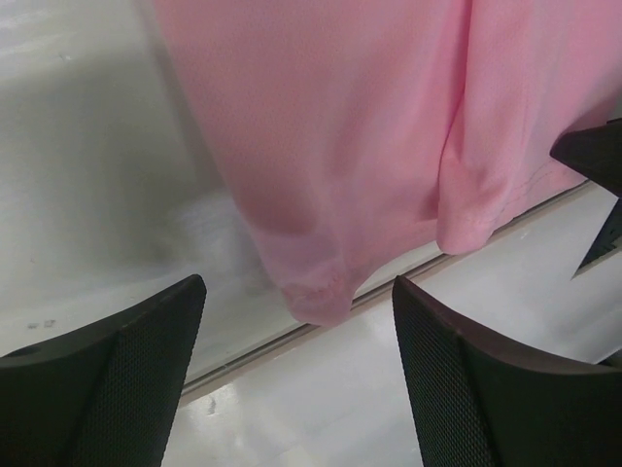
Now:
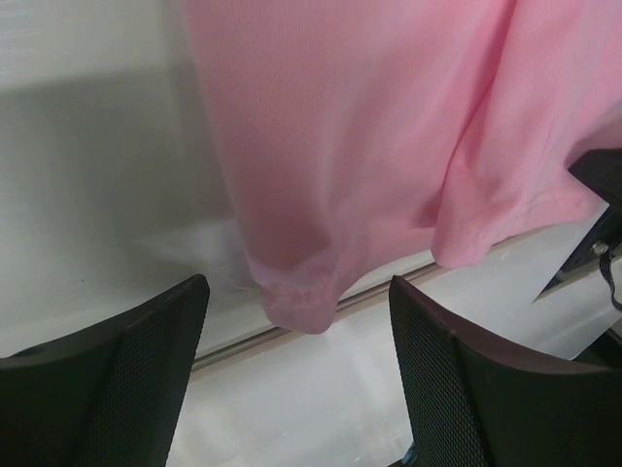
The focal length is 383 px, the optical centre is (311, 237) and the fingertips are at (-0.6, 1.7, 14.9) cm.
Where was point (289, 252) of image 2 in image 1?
[299, 254]
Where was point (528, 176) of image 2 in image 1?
[511, 162]
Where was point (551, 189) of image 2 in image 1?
[547, 164]
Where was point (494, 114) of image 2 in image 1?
[470, 109]
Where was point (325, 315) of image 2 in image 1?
[340, 309]
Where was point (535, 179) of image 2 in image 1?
[519, 163]
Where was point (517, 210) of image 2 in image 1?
[507, 194]
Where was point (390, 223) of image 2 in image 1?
[394, 218]
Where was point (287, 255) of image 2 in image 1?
[297, 257]
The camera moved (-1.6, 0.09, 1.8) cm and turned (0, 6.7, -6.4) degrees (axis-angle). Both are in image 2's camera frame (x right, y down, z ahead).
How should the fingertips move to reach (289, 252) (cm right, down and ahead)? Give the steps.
In image 1: (299, 254)
Lens distortion: small
Without the rotation = (299, 254) rotated by (0, -6.7, 6.4) degrees = (252, 250)
Disparity in x = 252 − 289 = -37 px
Pixels from centre = 252 − 311 = -59 px
Depth = (focal length × move right − pixels from centre × move ahead) / disparity = (383 × (-1.6) − (-59) × 1.8) / (-37) = (-612.8 − (-106.2)) / (-37) = -506.6 / (-37) = 13.7 cm
Right of the camera = (x − centre x) × depth / focal length = (289 − 311) × 13.7 / 383 = -0.8 cm
Down from the camera = (y − centre y) × depth / focal length = (252 − 237) × 13.7 / 383 = 0.5 cm
From the fingertips = (right, down, depth) − fingertips = (-0.8, 0.5, 13.7) − (-0.6, 1.7, 14.9) = (-0.2, -1.2, -1.2) cm
Between the fingers? maybe
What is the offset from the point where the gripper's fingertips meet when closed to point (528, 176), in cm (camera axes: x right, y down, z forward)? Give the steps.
In image 1: (511, 162)
Lens distortion: small
Without the rotation = (511, 162) rotated by (0, -6.7, 6.4) degrees = (464, 185)
Disparity in x = 464 − 528 = -64 px
Pixels from centre = 464 − 311 = 153 px
Depth = (focal length × move right − pixels from centre × move ahead) / disparity = (383 × (-1.6) − 153 × 1.8) / (-64) = (-612.8 − 275.4) / (-64) = -888.2 / (-64) = 13.9 cm
Right of the camera = (x − centre x) × depth / focal length = (528 − 311) × 13.9 / 383 = 7.9 cm
Down from the camera = (y − centre y) × depth / focal length = (176 − 237) × 13.9 / 383 = -2.2 cm
From the fingertips = (right, down, depth) − fingertips = (7.9, -2.2, 13.9) − (-0.6, 1.7, 14.9) = (8.5, -3.9, -1.0) cm
Between the fingers? no
